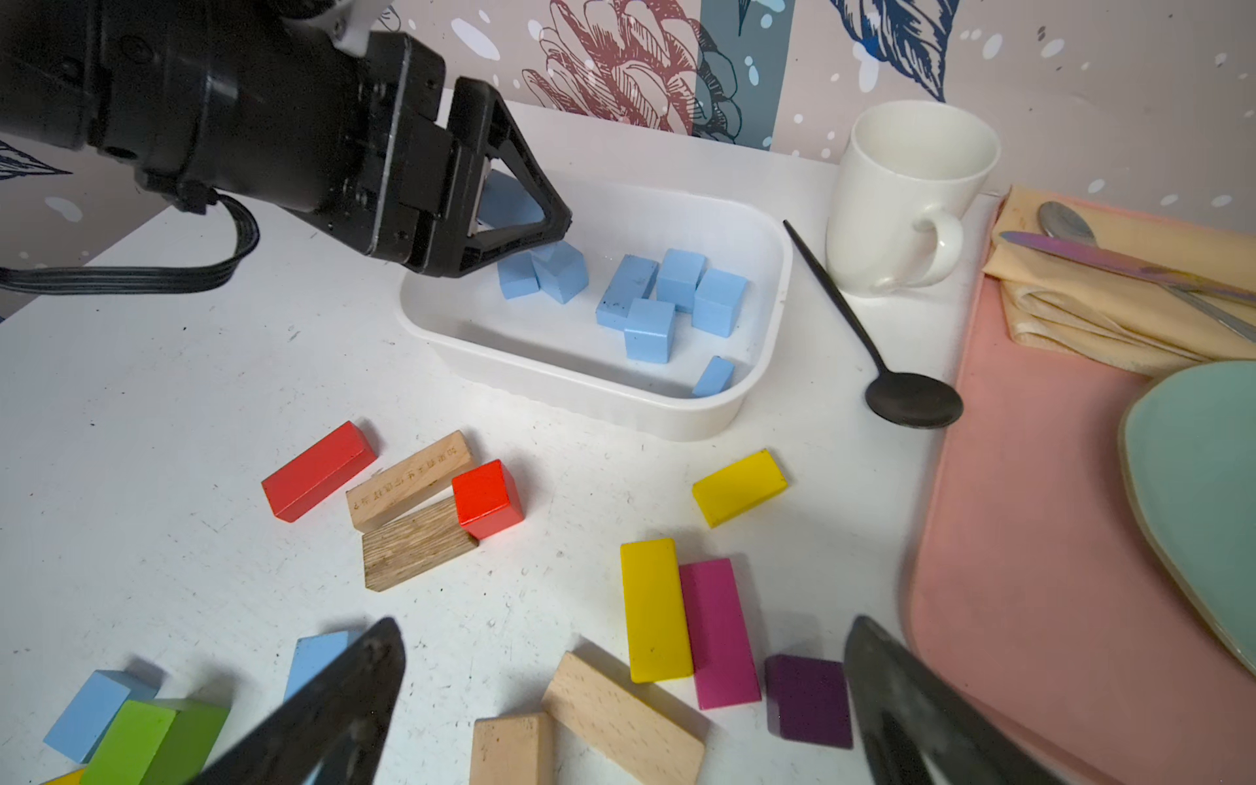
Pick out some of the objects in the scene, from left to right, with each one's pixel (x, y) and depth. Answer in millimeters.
- green block: [158, 742], 199 mm
- red block: [327, 466], 281 mm
- wooden block: [398, 488], 270 mm
- wooden block: [403, 549], 250 mm
- red block: [488, 503], 245 mm
- wooden block: [512, 750], 188 mm
- white plastic tray: [535, 347], 336 mm
- blue block: [634, 279], 343 mm
- blue block: [649, 331], 295 mm
- wooden block: [654, 750], 196 mm
- yellow block: [659, 647], 204 mm
- blue block: [680, 275], 321 mm
- blue block: [716, 377], 274 mm
- blue block: [719, 294], 309 mm
- pink block: [725, 674], 207 mm
- yellow block: [734, 490], 257 mm
- black spoon: [908, 400], 268 mm
- white mug: [908, 171], 305 mm

